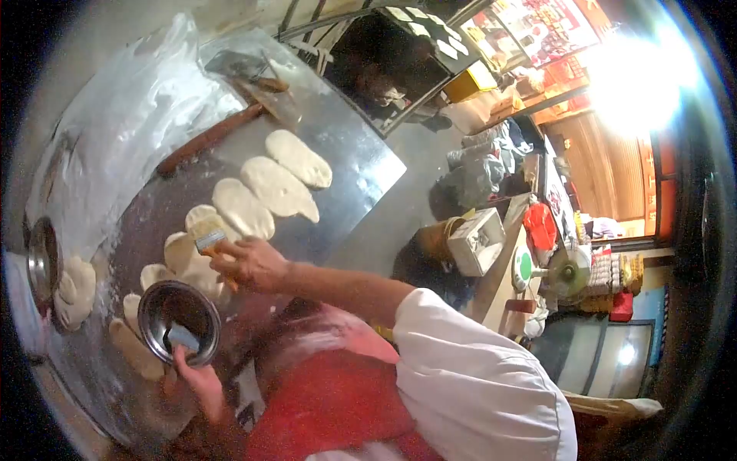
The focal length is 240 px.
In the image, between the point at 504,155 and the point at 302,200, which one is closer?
the point at 302,200

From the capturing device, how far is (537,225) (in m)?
1.172

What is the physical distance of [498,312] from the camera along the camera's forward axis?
100.5 cm

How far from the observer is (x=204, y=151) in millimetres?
447

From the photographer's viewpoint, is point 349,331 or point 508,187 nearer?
point 349,331

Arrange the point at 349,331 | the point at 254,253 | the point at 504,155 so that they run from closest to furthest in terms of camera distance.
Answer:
1. the point at 254,253
2. the point at 349,331
3. the point at 504,155

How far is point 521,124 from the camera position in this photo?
151.5 cm

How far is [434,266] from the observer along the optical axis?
1450 millimetres

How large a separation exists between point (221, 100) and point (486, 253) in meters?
1.474

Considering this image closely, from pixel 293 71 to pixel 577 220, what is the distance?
249.5 centimetres

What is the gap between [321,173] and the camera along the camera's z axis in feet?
1.867

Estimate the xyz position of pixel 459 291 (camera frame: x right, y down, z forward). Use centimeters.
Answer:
(56.4, 33.1, 125.9)

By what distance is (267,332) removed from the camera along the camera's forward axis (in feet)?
1.583

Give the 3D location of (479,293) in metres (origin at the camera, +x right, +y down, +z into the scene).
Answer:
(0.630, 0.320, 1.140)

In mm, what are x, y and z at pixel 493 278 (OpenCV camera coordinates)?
(707, 238, 1124)

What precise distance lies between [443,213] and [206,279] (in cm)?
156.0

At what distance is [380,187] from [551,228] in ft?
4.199

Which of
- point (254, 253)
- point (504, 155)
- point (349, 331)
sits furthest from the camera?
point (504, 155)

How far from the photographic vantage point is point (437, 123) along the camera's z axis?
1.712 meters

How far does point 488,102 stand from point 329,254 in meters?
2.738

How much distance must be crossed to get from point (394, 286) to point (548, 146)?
6.542 feet

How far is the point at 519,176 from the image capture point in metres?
1.578
